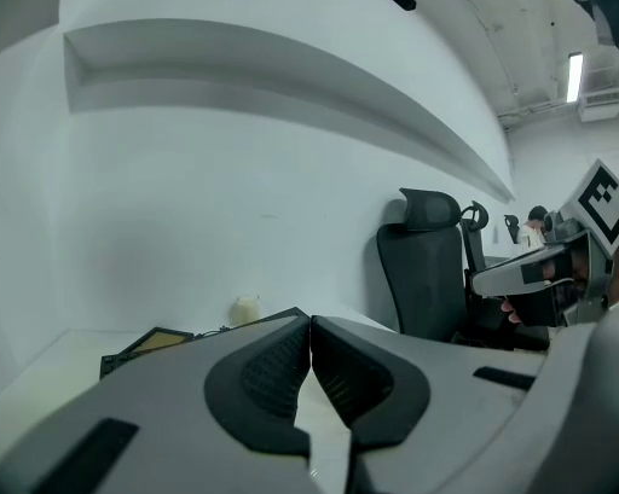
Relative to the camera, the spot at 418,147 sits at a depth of 81.3 cm.
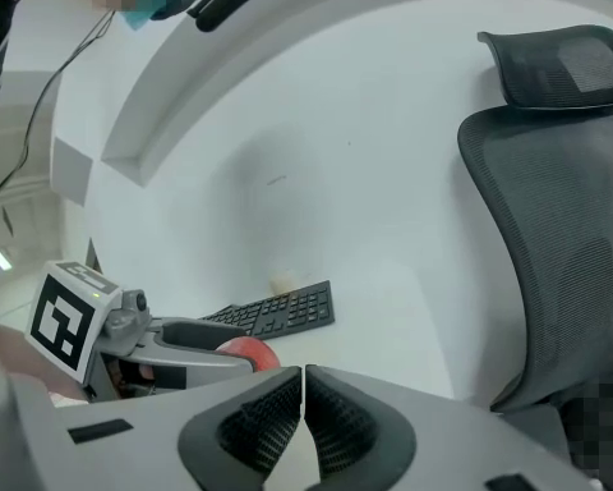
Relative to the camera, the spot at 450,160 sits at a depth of 31.1 cm.
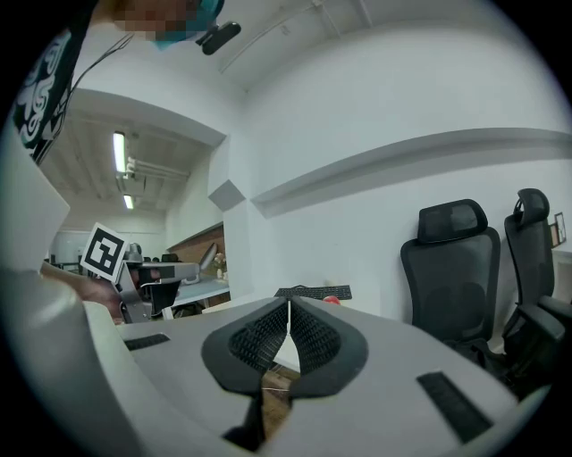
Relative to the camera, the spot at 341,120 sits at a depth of 67.9 cm.
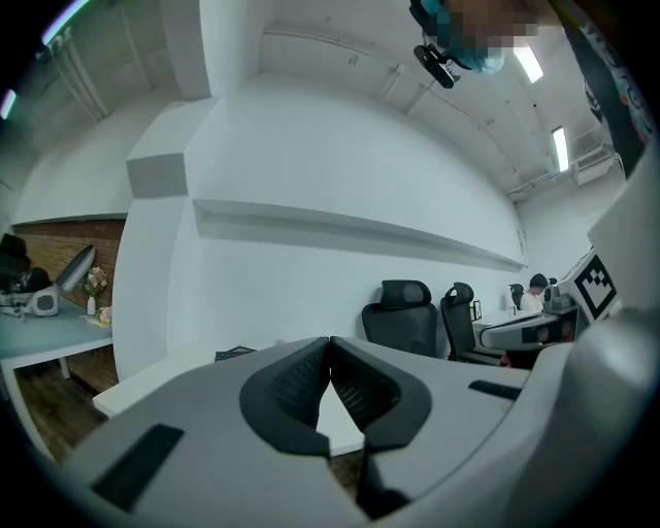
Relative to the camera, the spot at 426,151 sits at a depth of 130.6 cm.
